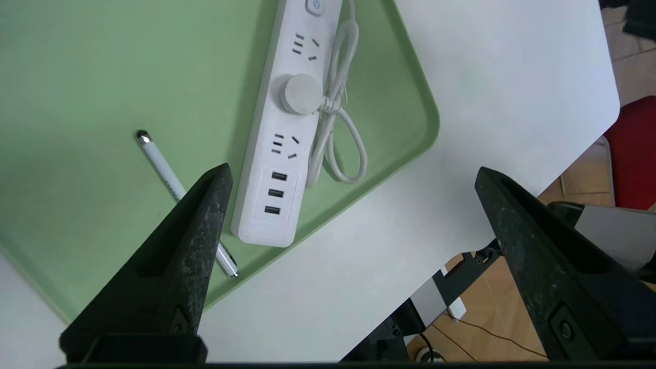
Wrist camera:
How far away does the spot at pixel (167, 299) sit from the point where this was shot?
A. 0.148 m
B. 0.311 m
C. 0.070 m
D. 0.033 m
C. 0.070 m
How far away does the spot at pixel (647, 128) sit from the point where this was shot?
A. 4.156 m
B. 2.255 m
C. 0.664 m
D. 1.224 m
D. 1.224 m
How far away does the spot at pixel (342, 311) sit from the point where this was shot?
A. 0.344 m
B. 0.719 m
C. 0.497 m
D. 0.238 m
A. 0.344 m
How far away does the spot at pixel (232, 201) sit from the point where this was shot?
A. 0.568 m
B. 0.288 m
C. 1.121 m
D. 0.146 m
B. 0.288 m
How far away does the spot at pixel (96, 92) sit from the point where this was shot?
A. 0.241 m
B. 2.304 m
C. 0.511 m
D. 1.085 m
A. 0.241 m
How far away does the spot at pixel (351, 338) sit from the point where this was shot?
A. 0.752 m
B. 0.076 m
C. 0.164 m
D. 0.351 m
D. 0.351 m
